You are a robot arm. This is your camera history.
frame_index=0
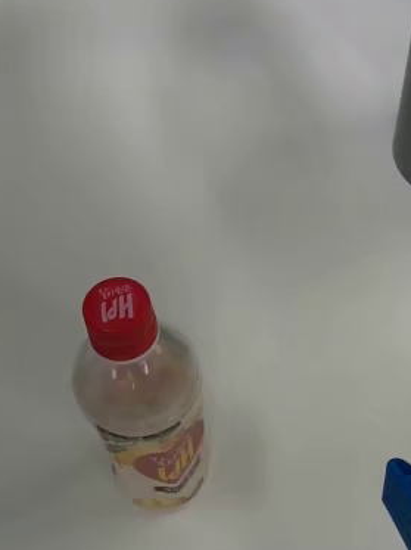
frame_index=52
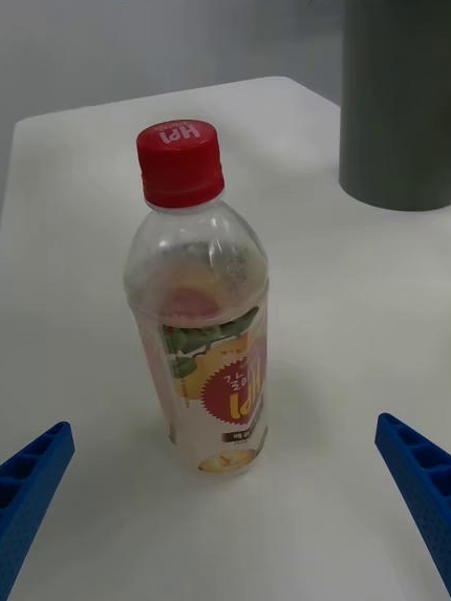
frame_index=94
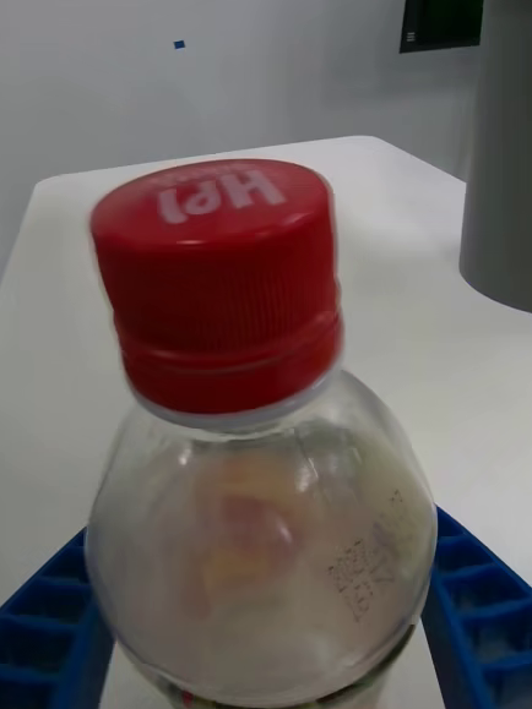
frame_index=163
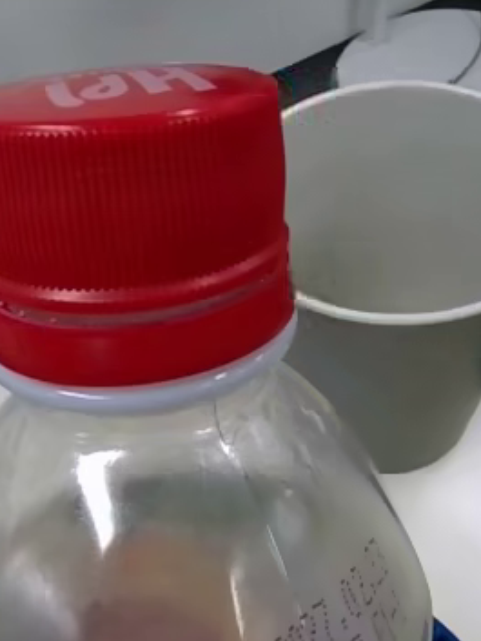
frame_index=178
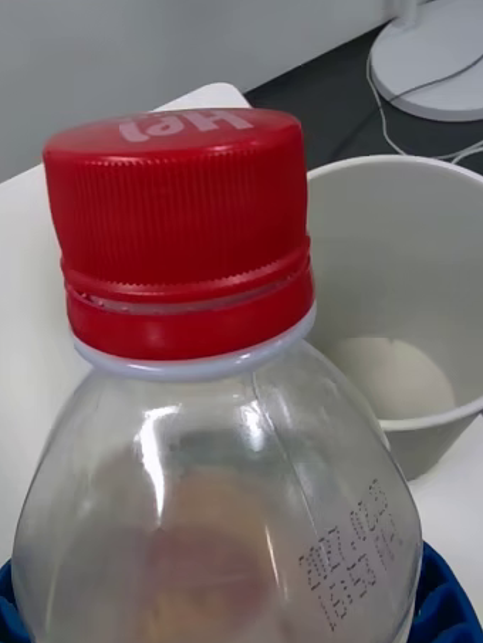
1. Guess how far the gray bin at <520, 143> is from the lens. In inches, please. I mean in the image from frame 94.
13.6 in, roughly.
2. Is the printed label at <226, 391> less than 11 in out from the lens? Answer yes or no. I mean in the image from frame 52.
Yes.
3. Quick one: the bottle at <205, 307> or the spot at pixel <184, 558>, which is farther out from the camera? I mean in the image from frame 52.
The spot at pixel <184, 558> is further.
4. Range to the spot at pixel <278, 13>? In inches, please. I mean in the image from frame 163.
It's roughly 83.9 in from the lens.
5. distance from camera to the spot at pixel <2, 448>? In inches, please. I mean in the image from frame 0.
I'd say 16.4 in.
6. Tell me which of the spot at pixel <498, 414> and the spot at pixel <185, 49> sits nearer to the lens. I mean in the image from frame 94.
The spot at pixel <498, 414> is the nearer one.
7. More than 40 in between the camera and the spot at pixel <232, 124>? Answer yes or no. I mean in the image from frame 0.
No.
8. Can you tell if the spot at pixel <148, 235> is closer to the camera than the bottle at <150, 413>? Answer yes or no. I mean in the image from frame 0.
No.
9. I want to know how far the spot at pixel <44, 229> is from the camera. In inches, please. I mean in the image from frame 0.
The spot at pixel <44, 229> sits about 21.9 in away.
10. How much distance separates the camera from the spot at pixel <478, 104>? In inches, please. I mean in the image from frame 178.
67.7 in or so.
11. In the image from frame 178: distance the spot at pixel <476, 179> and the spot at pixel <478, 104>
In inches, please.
That's roughly 61.0 in.
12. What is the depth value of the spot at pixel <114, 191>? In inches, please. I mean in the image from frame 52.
22.9 in, roughly.
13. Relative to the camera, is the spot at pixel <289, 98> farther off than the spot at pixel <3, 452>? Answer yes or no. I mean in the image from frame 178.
Yes.
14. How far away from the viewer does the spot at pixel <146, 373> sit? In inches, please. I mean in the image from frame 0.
About 10.5 in from the camera.
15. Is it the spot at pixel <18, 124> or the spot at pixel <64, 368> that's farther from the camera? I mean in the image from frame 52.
The spot at pixel <18, 124>, by depth.
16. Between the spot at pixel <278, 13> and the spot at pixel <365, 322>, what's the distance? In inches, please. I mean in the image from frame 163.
~77.1 in
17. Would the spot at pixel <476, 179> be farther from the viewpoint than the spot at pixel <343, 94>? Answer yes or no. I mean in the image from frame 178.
No.
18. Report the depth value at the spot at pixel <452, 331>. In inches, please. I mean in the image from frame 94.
The spot at pixel <452, 331> sits about 15.6 in away.
